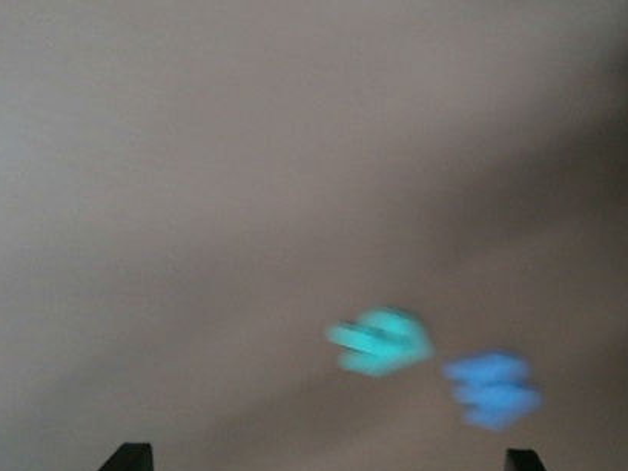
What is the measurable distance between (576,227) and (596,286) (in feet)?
0.109

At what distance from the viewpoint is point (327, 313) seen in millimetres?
293

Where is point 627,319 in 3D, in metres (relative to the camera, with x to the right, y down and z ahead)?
(0.160, 0.043, 0.290)

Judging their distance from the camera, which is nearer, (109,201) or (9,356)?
(109,201)

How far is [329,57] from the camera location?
0.261 metres

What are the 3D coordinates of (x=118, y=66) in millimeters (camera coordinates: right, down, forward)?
(-83, -72, 265)

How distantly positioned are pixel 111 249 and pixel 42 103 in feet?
0.230

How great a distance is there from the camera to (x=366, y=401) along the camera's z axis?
30.5 cm

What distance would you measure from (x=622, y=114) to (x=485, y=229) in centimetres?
8.2

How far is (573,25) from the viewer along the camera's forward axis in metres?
0.254

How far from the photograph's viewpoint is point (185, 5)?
0.846 ft

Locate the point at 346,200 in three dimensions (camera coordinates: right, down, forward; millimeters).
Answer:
(15, -16, 278)

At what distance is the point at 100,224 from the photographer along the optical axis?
284mm

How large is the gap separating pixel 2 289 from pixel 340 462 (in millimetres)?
189

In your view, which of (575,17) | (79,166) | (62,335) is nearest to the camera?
(575,17)

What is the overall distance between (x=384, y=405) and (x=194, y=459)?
0.343 ft

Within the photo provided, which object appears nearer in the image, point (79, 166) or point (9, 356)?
point (79, 166)

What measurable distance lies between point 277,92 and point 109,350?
150mm

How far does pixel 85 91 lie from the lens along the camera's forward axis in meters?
0.269

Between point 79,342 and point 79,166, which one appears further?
point 79,342

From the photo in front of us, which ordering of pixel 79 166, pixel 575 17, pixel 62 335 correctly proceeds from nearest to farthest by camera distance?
pixel 575 17 → pixel 79 166 → pixel 62 335

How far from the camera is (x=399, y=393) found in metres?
0.304

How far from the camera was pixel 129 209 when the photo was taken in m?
0.282
